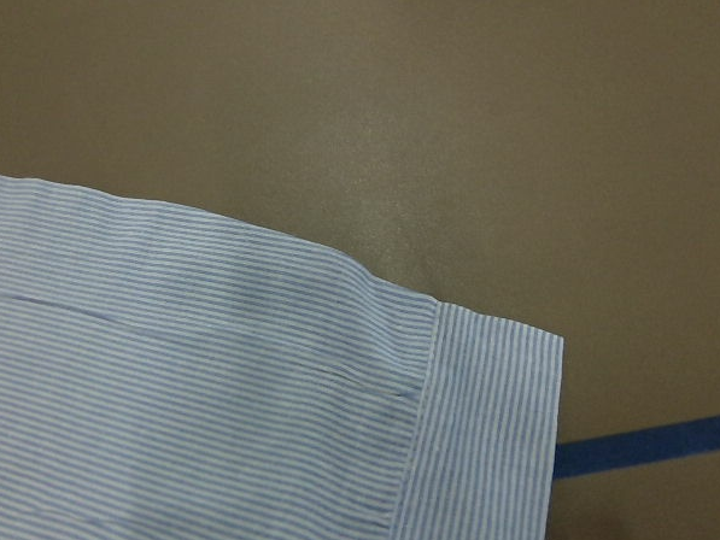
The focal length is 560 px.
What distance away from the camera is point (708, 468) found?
168mm

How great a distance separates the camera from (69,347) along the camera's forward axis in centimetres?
20.6

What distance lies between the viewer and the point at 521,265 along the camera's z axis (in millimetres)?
203

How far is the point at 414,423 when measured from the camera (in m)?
0.182

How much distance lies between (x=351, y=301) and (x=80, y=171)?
0.445ft

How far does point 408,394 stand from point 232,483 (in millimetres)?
64

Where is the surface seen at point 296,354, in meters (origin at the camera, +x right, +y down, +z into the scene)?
(-0.023, 0.030, 0.197)

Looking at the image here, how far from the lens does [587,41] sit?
24.5 cm

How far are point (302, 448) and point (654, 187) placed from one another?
0.161m

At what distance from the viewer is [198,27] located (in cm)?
27.4

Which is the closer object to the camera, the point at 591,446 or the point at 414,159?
the point at 591,446

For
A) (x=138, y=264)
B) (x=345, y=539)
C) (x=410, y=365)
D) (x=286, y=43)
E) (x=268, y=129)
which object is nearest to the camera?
(x=345, y=539)

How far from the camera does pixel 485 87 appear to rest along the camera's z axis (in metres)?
0.240

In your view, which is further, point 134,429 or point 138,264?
point 138,264

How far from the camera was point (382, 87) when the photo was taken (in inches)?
9.67

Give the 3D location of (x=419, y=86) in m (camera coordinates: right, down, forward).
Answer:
(0.026, -0.080, 0.244)

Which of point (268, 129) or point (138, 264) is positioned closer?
point (138, 264)

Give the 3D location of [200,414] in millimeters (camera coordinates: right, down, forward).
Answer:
(-55, 49, 191)

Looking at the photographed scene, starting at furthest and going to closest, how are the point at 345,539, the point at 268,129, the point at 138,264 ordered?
the point at 268,129, the point at 138,264, the point at 345,539

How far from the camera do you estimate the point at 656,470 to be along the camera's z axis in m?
0.169

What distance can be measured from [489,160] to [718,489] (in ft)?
0.447

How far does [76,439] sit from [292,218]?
11.0 centimetres

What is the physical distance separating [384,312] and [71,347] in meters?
0.116
